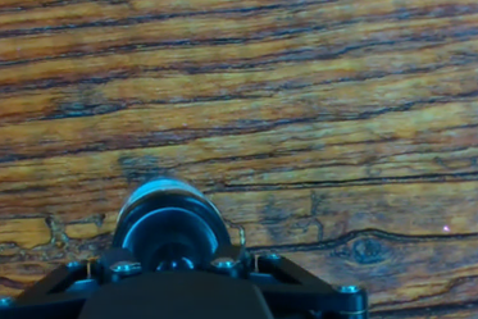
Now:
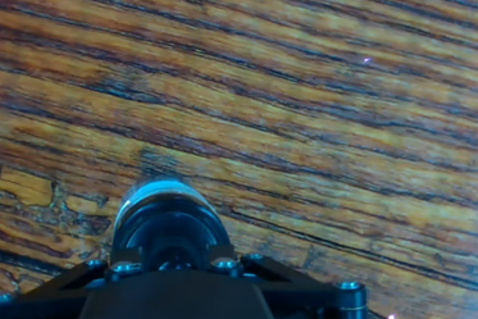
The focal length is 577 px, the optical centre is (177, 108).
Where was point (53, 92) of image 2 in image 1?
[16, 134]
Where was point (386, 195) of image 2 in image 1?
[366, 119]
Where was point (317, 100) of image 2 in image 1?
[268, 52]
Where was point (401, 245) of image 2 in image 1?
[398, 161]
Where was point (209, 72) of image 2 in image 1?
[157, 62]
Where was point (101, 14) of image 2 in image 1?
[36, 45]
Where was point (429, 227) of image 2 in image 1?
[419, 134]
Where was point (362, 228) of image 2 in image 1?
[354, 158]
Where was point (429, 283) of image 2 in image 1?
[439, 188]
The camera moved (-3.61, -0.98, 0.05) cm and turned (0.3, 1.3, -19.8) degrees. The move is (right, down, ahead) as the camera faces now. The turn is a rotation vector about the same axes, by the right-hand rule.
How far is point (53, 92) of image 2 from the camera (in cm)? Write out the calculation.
In image 1: (16, 134)
Lens distortion: small
With the camera's turn undone = (16, 134) rotated by (-0.3, -1.3, 19.8) degrees = (2, 78)
Shift in x = 2 − 53 = -51 px
Pixels from centre = 2 − 177 = -175 px
Depth = (focal length × move right − pixels from centre × move ahead) ÷ shift = (577 × (-3.61) − (-175) × 0.05) ÷ (-51) = (-2082.97 − (-8.75)) ÷ (-51) = -2074.22 ÷ (-51) = 40.7 cm
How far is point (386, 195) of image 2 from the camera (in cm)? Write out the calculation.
In image 1: (366, 119)
Lens distortion: small
With the camera's turn undone = (366, 119) rotated by (-0.3, -1.3, 19.8) degrees = (337, 183)
Shift in x = 337 − 386 = -49 px
Pixels from centre = 337 − 177 = 160 px
Depth = (focal length × move right − pixels from centre × move ahead) ÷ shift = (577 × (-3.61) − 160 × 0.05) ÷ (-49) = (-2082.97 − 8) ÷ (-49) = -2090.97 ÷ (-49) = 42.7 cm
